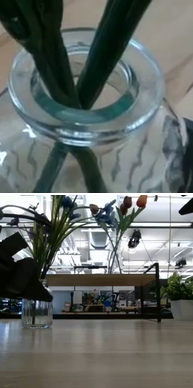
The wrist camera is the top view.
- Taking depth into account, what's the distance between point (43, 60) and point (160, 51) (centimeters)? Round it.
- Roughly 18 cm
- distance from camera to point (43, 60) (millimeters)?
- Roughly 66 mm
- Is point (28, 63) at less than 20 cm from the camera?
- Yes
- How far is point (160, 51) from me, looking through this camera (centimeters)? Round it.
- Roughly 23 cm
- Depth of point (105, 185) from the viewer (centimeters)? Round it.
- Roughly 8 cm
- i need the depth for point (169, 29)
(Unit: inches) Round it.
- Roughly 10 in
